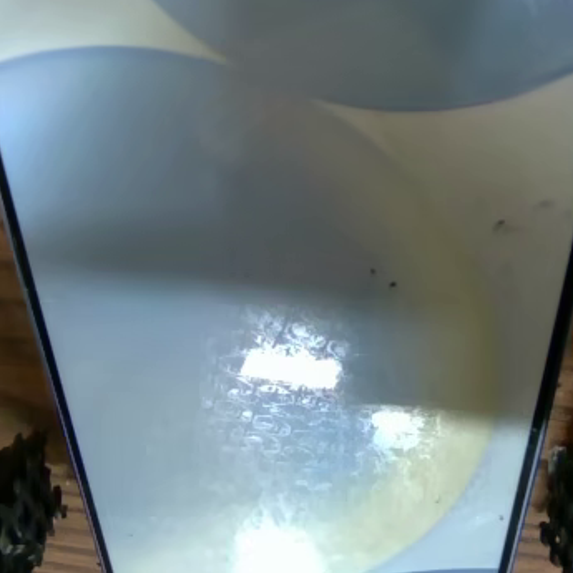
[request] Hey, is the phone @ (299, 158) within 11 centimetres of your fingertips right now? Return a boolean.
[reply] True
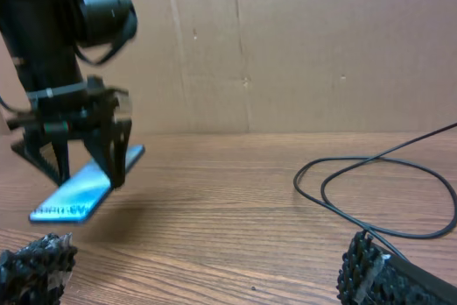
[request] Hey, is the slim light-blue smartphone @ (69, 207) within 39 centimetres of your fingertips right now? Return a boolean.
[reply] True
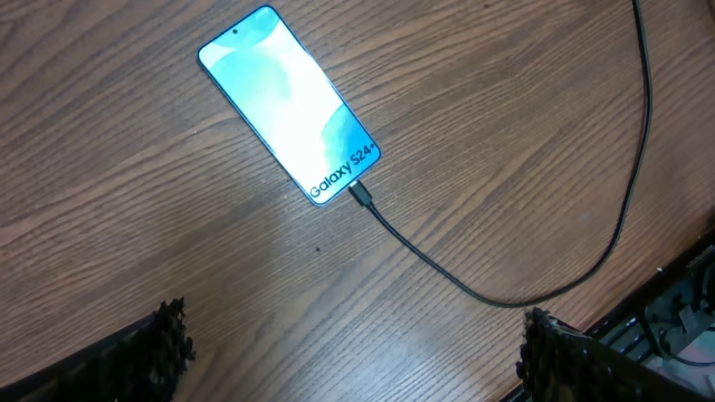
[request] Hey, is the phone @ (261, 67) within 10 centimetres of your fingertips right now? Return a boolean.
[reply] False
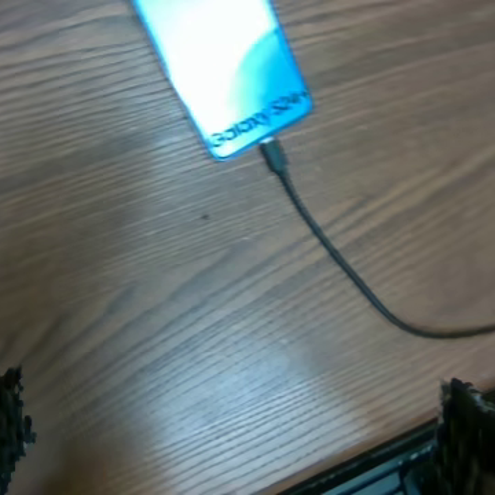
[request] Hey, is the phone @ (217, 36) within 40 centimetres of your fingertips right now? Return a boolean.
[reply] True
